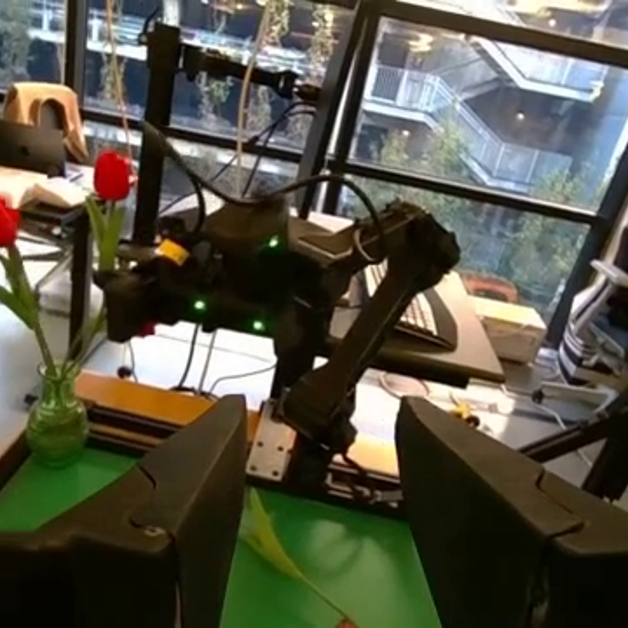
The green vase is approximately 7.0 centimetres in width.
